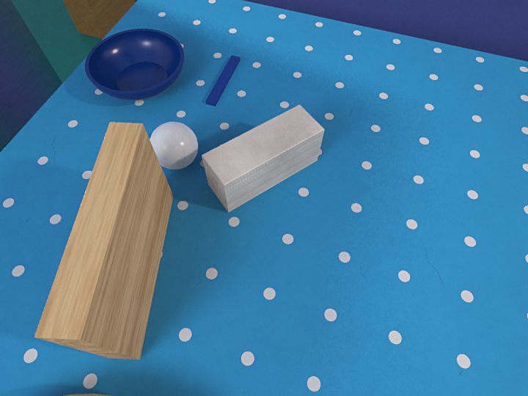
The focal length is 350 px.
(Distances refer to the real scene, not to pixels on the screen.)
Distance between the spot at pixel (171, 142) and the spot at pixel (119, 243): 0.118 m
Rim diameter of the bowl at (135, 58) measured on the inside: 0.094 m
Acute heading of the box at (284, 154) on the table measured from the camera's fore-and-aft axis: 54 degrees
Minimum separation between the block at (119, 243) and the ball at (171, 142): 0.018 m
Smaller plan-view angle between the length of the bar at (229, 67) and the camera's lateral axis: 72 degrees
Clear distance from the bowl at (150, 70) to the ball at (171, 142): 0.049 m
